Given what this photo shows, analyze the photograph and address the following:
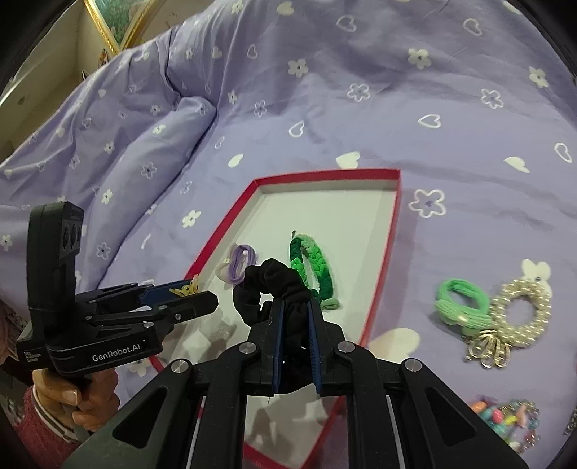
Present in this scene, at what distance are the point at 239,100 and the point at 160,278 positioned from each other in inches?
18.60

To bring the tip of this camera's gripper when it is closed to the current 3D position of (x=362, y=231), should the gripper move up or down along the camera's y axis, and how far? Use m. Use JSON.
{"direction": "up", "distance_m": 0.053}

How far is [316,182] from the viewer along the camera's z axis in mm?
275

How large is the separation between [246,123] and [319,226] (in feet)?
1.28

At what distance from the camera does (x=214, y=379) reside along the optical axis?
0.06 meters

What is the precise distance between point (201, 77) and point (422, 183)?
678mm

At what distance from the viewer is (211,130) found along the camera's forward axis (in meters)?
0.57

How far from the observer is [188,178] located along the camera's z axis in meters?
0.50

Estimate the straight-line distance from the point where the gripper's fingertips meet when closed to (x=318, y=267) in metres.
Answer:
0.07

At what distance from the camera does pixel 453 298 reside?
0.14m

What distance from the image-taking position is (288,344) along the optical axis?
0.11 meters

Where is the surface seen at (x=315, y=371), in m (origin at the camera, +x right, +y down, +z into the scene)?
(0.008, 0.046, 0.074)

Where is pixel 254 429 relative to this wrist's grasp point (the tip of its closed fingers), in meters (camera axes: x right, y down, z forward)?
(-0.032, 0.108, 0.002)

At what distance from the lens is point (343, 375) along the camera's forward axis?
67 mm

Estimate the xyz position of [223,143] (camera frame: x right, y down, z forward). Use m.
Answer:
(-0.178, -0.264, 0.501)

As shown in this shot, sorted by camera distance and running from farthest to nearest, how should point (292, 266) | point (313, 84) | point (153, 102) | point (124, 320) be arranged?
point (153, 102) → point (313, 84) → point (292, 266) → point (124, 320)

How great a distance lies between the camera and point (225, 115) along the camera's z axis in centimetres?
53.7

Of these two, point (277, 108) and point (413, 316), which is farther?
point (277, 108)

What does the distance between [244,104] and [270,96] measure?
0.10 m

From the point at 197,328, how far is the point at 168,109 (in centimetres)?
82.0

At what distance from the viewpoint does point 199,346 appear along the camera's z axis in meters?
0.21

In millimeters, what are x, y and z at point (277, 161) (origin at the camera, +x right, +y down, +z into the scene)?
(-28, -147, 362)

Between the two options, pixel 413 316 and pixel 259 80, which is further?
pixel 259 80

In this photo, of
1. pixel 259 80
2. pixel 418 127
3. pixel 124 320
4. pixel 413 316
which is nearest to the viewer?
pixel 124 320

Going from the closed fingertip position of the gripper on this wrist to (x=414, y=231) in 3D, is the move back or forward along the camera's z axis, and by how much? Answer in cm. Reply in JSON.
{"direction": "forward", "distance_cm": 6.0}

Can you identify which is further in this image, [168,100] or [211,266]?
[168,100]

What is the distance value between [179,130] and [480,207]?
691mm
